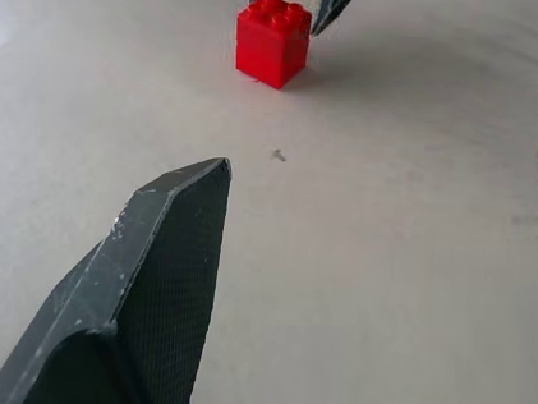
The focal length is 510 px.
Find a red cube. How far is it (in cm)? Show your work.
Location: (272, 27)
Edge pixels: (236, 35), (307, 46)
Size in pixels = √((307 − 236)² + (46 − 35)²) = 72 px
Real size ≈ 3.9 cm
Distance from the camera = focal length × real size ÷ size in pixels = 510 × 3.9 ÷ 72 = 27.6 cm
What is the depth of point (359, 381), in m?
0.18
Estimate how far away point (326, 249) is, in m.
0.22
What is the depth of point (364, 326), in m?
0.20
